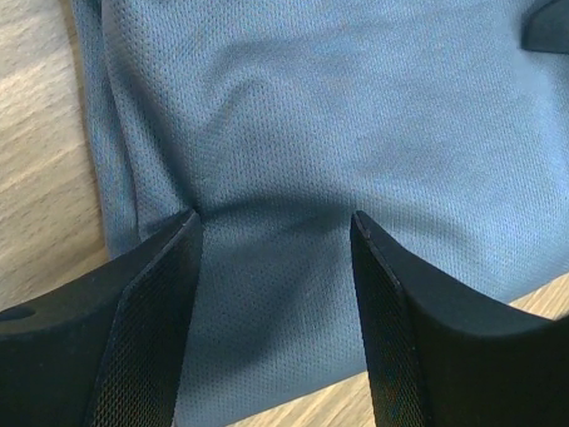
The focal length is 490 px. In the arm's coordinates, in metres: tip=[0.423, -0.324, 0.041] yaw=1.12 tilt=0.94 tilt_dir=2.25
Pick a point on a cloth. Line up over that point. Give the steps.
Cloth: pixel (300, 21)
Going straight down, the gripper lands at: (271, 221)
Gap right in the picture ≈ 0.009 m
Gap up in the picture ≈ 0.061 m
Picture right, in the arm's axes = (cos(yaw), sin(yaw)) = (cos(1.12), sin(1.12)) = (0.436, 0.900)
Picture up, in the arm's axes = (-sin(yaw), cos(yaw)) = (-0.900, 0.436)
Move = gap right × picture right + gap up × picture up = 0.009 × (0.436, 0.900) + 0.061 × (-0.900, 0.436) = (-0.051, 0.035) m
Goal = tip + move = (0.423, -0.324) + (-0.051, 0.035) = (0.372, -0.289) m
Distance to move = √((-0.051)² + 0.035²) = 0.062 m
Lined up before the move (within 0.02 m)? 0.062 ≥ 0.02, so no
